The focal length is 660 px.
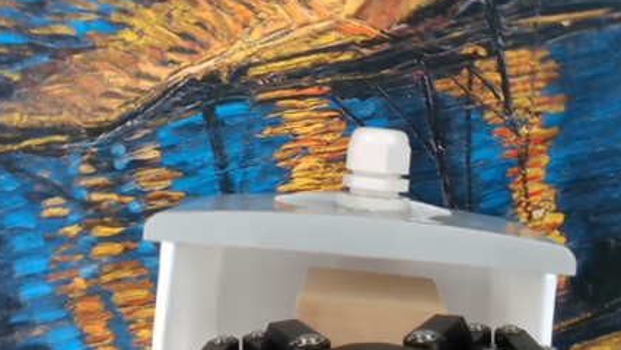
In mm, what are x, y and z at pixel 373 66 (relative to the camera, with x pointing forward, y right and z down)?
(442, 43, -74)

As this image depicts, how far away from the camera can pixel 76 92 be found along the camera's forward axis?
1.506 feet

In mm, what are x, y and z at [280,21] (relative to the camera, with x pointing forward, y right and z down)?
(445, -20, -104)

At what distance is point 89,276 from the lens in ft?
1.52

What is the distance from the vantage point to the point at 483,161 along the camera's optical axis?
1.437ft

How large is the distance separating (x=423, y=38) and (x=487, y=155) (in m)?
0.09

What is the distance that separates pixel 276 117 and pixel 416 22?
114 mm

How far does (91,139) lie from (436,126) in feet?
0.77

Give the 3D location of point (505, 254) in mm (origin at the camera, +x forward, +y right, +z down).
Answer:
(255, 77, 31)

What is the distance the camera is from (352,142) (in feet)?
0.94

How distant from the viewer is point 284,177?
451mm

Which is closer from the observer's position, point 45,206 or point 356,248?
point 356,248

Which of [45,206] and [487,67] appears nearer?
[487,67]

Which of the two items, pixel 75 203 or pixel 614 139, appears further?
pixel 75 203

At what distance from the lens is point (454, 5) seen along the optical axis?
0.43 metres

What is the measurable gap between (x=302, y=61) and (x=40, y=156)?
0.616 feet

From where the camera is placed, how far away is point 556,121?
0.43 m

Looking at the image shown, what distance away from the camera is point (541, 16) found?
1.413 feet

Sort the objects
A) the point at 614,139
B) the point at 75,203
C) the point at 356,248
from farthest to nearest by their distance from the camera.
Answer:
the point at 75,203 → the point at 614,139 → the point at 356,248

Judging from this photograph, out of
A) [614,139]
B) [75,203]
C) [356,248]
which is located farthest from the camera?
[75,203]

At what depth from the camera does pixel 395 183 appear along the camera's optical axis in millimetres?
282

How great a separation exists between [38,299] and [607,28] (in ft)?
1.40

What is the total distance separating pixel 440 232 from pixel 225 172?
0.23m
